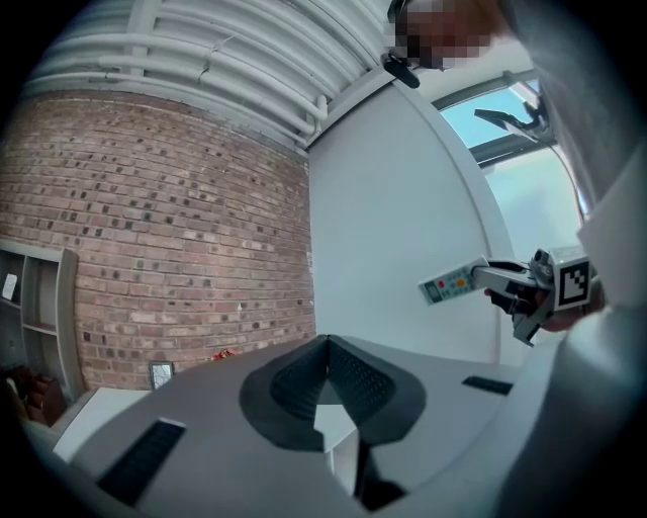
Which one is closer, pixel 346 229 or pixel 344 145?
pixel 346 229

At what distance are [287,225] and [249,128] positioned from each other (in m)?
0.956

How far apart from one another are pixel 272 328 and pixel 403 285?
0.777 m

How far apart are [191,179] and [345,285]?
3.749ft

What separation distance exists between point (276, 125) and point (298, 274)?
4.145 ft

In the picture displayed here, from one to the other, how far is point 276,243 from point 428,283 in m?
0.927

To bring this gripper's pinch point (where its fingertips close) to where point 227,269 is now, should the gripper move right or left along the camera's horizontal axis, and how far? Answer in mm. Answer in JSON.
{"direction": "left", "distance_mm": 528}

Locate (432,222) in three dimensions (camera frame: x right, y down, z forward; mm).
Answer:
(512, -181, 619)

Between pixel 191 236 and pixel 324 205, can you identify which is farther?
pixel 324 205

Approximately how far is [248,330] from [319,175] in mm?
1322

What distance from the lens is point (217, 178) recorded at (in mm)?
785

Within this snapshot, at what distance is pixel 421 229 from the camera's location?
65.7cm

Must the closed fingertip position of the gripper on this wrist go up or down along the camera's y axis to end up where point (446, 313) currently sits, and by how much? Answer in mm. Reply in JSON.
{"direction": "down", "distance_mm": 172}

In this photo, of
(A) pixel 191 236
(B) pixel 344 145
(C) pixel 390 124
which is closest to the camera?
(A) pixel 191 236

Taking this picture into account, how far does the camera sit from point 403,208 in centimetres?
72.8

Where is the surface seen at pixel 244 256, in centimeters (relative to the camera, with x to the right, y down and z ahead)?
(-46.2, -2.4, 83.6)

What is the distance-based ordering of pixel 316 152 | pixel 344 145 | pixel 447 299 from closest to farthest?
pixel 447 299 → pixel 344 145 → pixel 316 152

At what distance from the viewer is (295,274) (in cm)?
106.3

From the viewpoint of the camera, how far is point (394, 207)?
0.766m

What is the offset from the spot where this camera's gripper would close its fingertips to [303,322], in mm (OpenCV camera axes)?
(-144, 379, 912)

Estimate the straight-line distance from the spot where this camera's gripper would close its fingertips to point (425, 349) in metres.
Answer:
0.735

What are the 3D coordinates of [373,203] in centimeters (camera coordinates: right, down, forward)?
(30.2, -34.2, 86.4)

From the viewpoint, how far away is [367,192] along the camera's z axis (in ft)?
2.967

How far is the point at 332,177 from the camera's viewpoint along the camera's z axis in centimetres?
115.6

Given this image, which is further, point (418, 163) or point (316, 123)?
point (316, 123)

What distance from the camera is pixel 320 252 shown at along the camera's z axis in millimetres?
1142

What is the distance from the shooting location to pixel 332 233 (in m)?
1.085
